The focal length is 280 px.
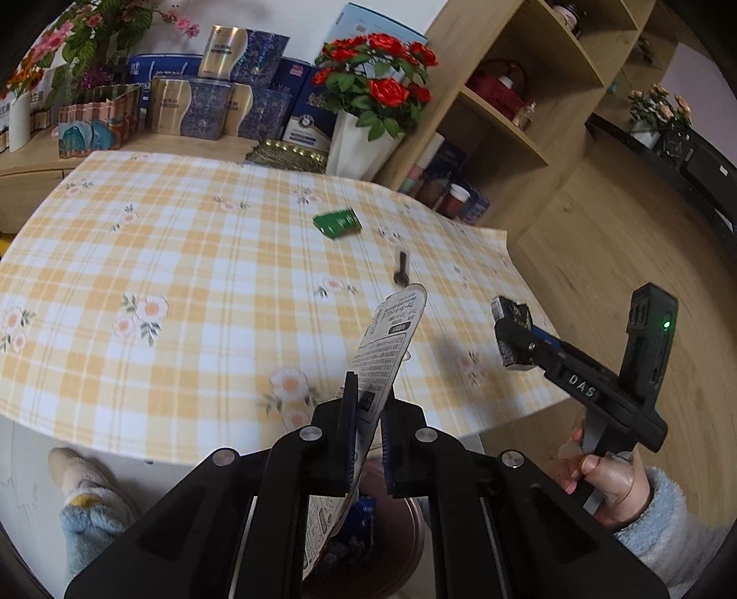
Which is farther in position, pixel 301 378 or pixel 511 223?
pixel 511 223

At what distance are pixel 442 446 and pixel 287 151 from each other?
0.84 metres

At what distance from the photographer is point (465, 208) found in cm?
91.6

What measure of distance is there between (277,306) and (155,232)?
0.695 feet

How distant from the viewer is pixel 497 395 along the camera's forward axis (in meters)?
0.40

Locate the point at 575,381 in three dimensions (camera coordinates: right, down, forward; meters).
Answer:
(0.142, 0.051, 0.149)

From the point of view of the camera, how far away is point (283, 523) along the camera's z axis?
1.67 inches

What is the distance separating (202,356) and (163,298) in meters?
0.09

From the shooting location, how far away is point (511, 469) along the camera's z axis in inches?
2.21

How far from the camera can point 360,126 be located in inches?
19.61

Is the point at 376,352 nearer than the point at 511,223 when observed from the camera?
Yes

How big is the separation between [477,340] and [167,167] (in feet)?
2.17

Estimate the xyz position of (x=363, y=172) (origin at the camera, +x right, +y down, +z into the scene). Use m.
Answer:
(-0.009, -0.336, 0.657)

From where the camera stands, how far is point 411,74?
1.407 ft

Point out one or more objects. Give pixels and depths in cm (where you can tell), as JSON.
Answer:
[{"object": "gold tray", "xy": [290, 155], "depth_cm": 69.9}, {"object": "flat printed paper lid", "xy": [392, 341]}]

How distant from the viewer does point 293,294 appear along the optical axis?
1.144 feet

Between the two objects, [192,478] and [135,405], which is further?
[135,405]

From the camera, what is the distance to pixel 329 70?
1.609 ft
